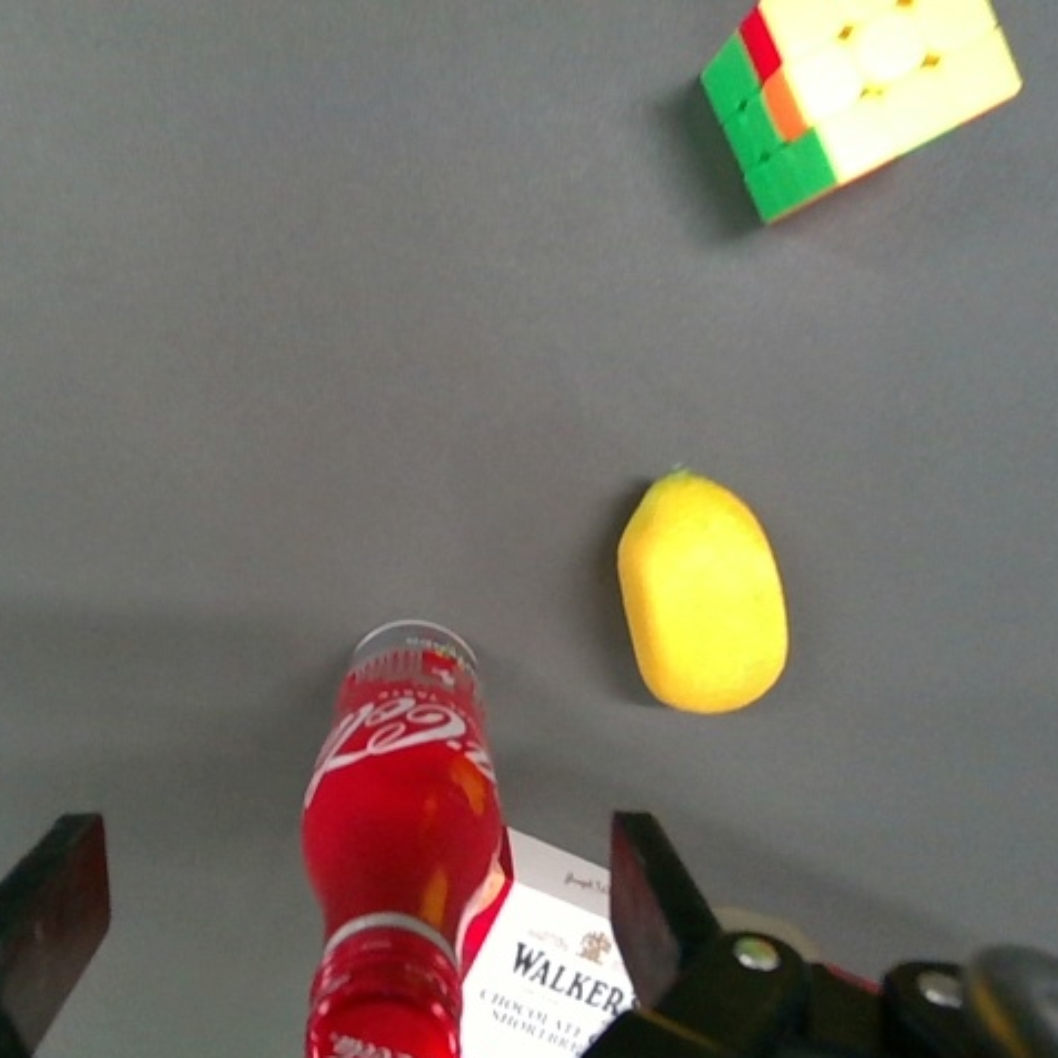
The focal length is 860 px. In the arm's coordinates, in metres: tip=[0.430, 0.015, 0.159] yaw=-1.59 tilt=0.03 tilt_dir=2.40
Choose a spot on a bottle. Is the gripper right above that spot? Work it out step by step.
Bottle: at (407, 859)
Where the gripper would land: (388, 610)
Offset right in the picture ≈ 0.009 m
Offset up in the picture ≈ -0.021 m
Picture right, in the arm's axes = (cos(yaw), sin(yaw)) = (cos(-1.59), sin(-1.59)) = (-0.019, -1.000)
Picture up, in the arm's axes = (-sin(yaw), cos(yaw)) = (1.000, -0.019)
Move = offset right × picture right + offset up × picture up = 0.009 × (-0.019, -1.000) + (-0.021) × (1.000, -0.019) = (-0.021, -0.009) m
Goal = tip + move = (0.430, 0.015) + (-0.021, -0.009) = (0.409, 0.006) m
Length of the move = √((-0.021)² + (-0.009)²) = 0.023 m
Lined up (within 0.02 m)? 0.023 ≥ 0.02, so no
